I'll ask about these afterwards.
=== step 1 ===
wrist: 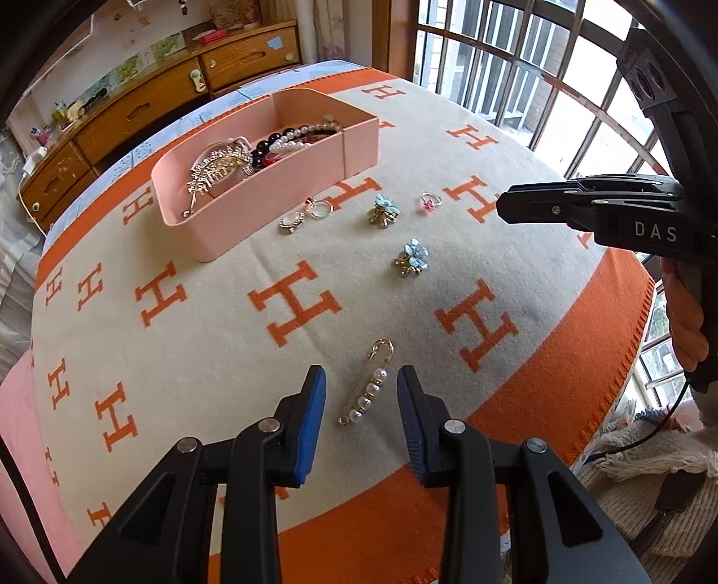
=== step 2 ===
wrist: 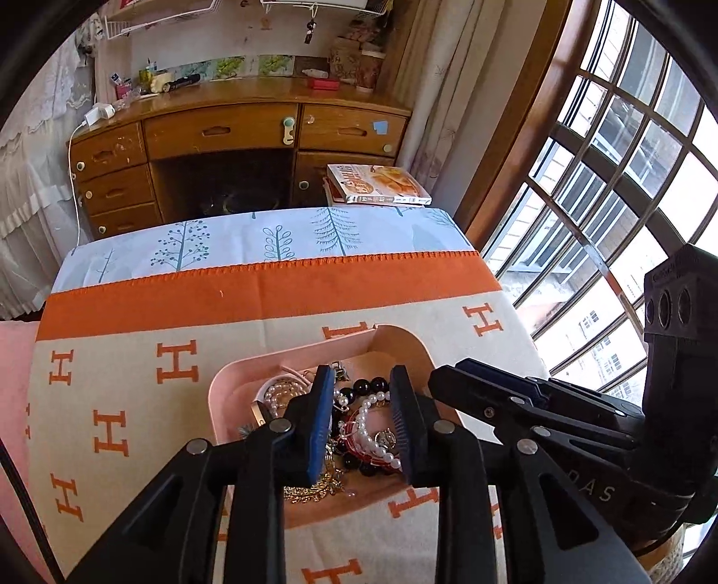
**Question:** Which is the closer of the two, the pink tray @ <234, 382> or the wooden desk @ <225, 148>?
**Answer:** the pink tray

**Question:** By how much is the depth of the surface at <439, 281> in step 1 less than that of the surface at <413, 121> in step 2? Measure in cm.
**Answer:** 54.5 cm

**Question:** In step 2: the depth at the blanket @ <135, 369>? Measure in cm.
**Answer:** 20.1 cm

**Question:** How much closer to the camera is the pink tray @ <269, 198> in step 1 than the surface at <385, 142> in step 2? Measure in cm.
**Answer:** 60.4 cm

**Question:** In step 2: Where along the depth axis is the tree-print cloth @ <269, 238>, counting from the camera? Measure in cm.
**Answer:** 33.7 cm

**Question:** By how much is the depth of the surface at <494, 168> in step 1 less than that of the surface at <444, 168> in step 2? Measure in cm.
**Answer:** 60.8 cm

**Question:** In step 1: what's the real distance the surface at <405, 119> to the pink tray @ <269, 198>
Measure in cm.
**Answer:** 20.1 cm

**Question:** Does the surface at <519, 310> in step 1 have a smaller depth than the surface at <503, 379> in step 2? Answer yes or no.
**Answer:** no

